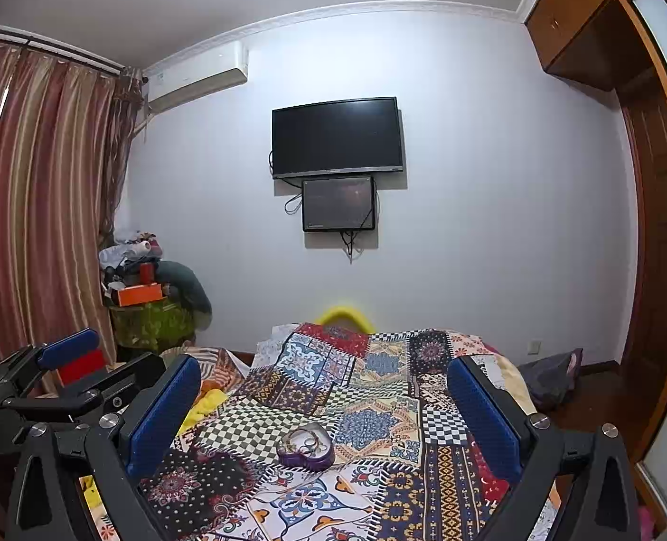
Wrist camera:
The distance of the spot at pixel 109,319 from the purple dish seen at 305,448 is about 1.77 m.
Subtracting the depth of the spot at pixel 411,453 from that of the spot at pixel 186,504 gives -0.12 m.
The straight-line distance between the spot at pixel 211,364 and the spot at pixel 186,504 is 0.90 m.
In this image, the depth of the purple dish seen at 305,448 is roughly 0.45 m.
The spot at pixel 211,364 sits 1.13 m from the camera.
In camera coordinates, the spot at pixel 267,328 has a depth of 1.80 m.
